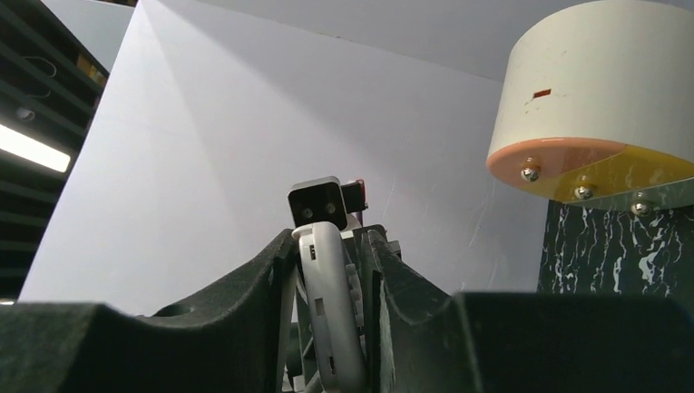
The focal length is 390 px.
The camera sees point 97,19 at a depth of 891 mm.
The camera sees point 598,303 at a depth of 34 mm.
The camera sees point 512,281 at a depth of 790 mm.
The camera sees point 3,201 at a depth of 2209 mm.
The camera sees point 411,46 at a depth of 825 mm.
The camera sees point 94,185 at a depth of 763 mm.
